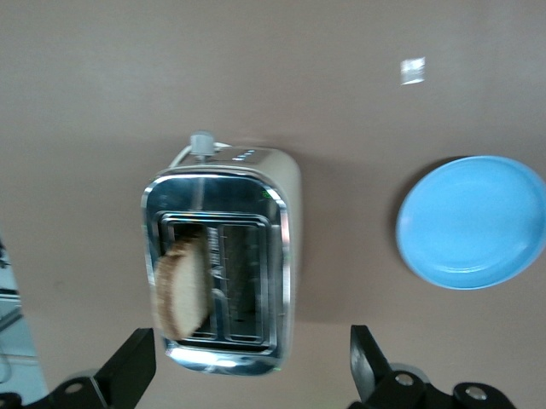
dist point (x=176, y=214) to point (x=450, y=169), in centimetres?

36.1 cm

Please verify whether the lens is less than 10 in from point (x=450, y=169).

nope

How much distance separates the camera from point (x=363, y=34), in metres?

0.421 m

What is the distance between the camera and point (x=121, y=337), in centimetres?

62.2 cm

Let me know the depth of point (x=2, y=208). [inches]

22.2 in

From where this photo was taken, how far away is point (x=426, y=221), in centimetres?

47.5 cm

